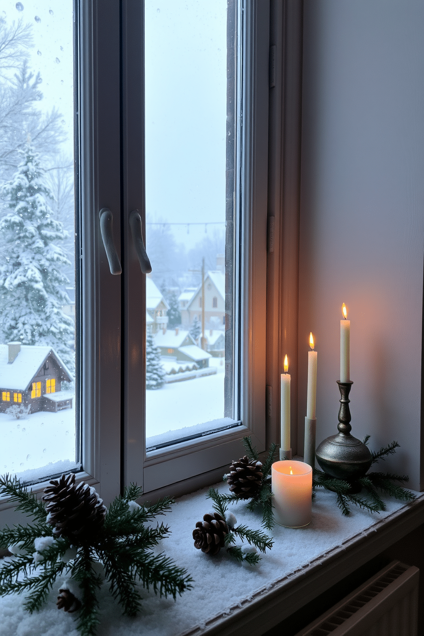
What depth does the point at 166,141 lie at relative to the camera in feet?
3.31

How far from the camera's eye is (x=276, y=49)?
3.84 ft

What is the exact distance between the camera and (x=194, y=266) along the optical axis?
1086 millimetres

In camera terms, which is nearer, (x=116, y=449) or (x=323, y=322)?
(x=116, y=449)

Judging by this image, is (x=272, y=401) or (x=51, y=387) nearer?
(x=51, y=387)

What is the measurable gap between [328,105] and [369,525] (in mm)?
955

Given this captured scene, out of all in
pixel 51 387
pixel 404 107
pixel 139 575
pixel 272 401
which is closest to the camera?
pixel 139 575

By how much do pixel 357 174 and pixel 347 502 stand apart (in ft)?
2.39

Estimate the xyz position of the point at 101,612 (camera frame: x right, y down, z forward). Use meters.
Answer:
(-0.15, 0.40, 0.64)

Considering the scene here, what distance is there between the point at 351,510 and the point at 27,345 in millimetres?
701

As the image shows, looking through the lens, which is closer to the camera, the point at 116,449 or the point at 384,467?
the point at 116,449

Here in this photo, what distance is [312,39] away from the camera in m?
1.20

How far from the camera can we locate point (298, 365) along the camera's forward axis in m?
1.27

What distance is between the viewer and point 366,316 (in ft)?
3.63

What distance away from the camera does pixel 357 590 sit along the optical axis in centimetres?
94

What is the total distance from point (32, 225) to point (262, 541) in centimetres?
64

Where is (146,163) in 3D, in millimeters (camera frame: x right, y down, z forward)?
(-132, -314, 971)

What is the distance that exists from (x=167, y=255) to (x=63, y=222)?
247 millimetres

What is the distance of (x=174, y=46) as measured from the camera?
1007 millimetres

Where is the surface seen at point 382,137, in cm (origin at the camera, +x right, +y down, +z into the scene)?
(38, -40, 106)

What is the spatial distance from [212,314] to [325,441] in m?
0.38

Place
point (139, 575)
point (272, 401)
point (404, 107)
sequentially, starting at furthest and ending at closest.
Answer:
point (272, 401) > point (404, 107) > point (139, 575)

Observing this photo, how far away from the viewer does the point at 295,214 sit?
1.23 metres
